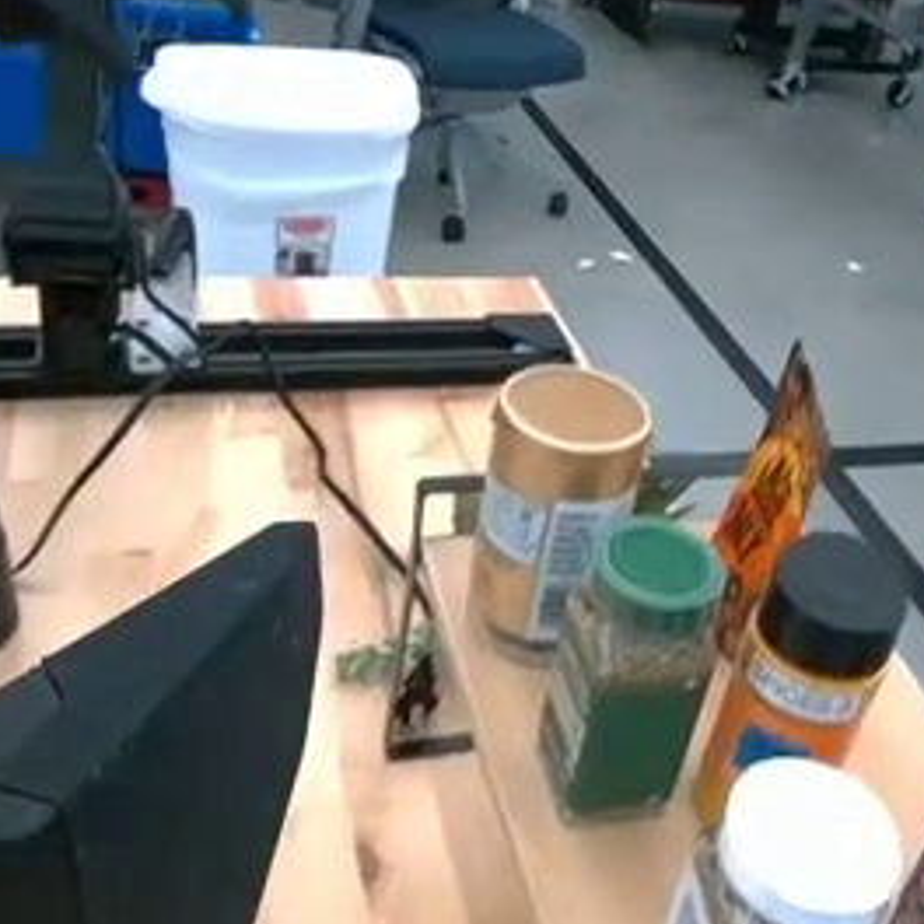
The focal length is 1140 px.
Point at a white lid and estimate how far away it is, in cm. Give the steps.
Pixel: (810, 831)
Opposite edges: (726, 814), (896, 887)
Size in the image = sqrt((896 - 726)^2 + (887 - 814)^2) = 185 px
Real size: about 4.4 cm
Distance from the camera = focal length * real size / size in the image = 1140 * 4.4 / 185 = 27.1 cm
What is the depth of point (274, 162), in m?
1.838
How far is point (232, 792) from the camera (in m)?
0.082
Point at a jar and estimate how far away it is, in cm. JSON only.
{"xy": [638, 656], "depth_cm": 35.9}
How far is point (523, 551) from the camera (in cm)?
43.2
